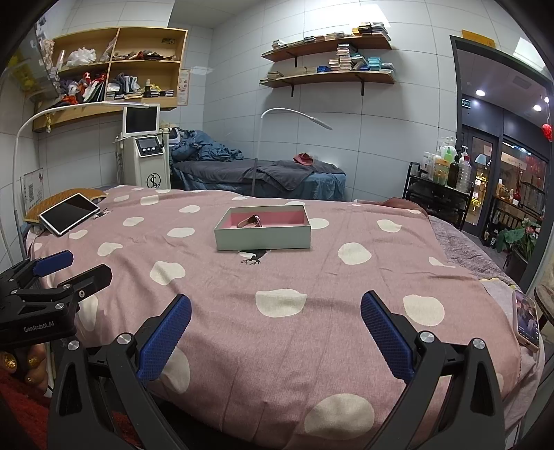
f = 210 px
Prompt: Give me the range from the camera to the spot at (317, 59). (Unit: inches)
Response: Approximately 53.2in.

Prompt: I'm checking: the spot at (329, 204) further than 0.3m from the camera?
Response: Yes.

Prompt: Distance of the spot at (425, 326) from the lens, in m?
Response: Approximately 0.200m.

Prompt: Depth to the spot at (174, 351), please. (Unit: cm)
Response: Approximately 19.4cm.

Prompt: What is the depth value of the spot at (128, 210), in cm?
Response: Approximately 61.4cm.

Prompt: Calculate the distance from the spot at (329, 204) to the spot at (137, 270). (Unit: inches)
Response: Approximately 23.2in.

